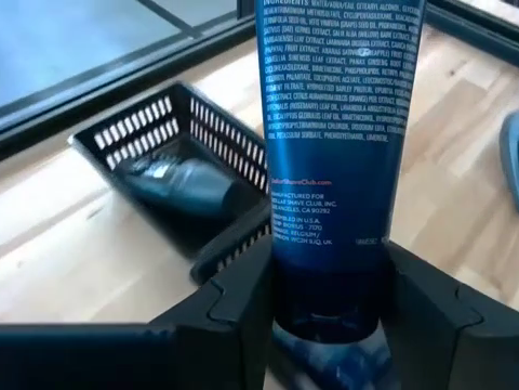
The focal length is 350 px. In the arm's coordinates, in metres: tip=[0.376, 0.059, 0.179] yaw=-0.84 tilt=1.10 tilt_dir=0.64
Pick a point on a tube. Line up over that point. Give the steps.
Tube: pixel (337, 44)
Going straight down, the gripper lands at: (323, 260)
Error right in the image ≈ -0.011 m (measured in the arm's xy plane; from this camera angle, the point appears right of the landing spot)
Error up in the image ≈ 0.011 m
Image right, in the arm's axes = (cos(yaw), sin(yaw)) = (cos(-0.84), sin(-0.84)) = (0.667, -0.745)
Image up, in the arm's axes = (-sin(yaw), cos(yaw)) = (0.745, 0.667)
Move = error right × image right + error up × image up = -0.011 × (0.667, -0.745) + 0.011 × (0.745, 0.667) = (0.001, 0.016) m
New position = tip + move = (0.376, 0.059) + (0.001, 0.016) = (0.377, 0.075) m
Length of the move = √(0.001² + 0.016²) = 0.016 m
Already lined up (within 0.02 m)? 0.016 < 0.02, so yes
